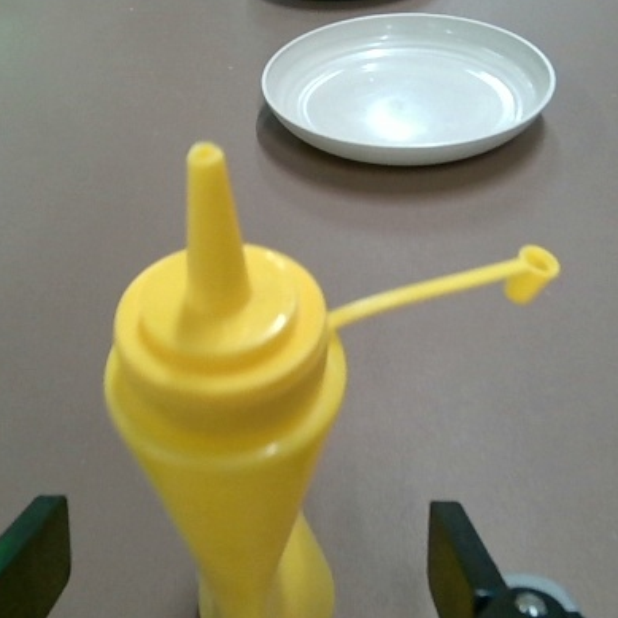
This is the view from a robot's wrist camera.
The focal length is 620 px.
Prompt: How far am I from the yellow squeeze bottle, measured at the fingertips? Use millimeters. Roughly is fine. Say it as you would aloud.
Response: eighty-one millimetres

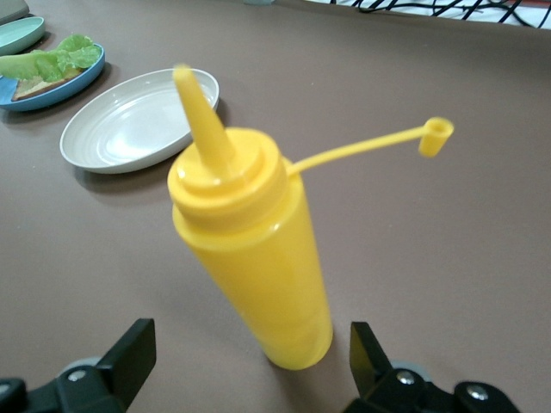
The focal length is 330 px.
Prompt: How far am I from the yellow squeeze bottle near column 242, row 212, measured at the fingertips? Use millimeters. Roughly is fine. Say it as you would aloud.
Response: eighty-seven millimetres

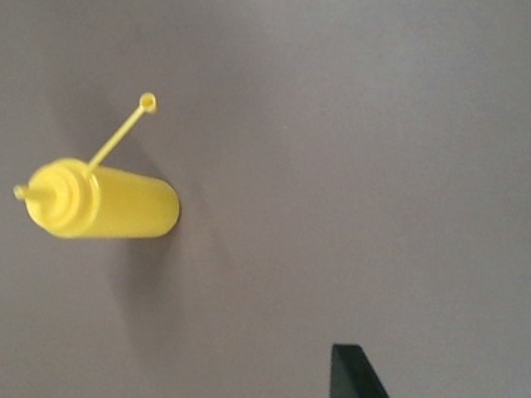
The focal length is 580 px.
Prompt: How far am I from the yellow squeeze bottle, measured at the fingertips? Use millimeters. Roughly is fine. Say it as you would aloud.
Response: one hundred eighty-eight millimetres

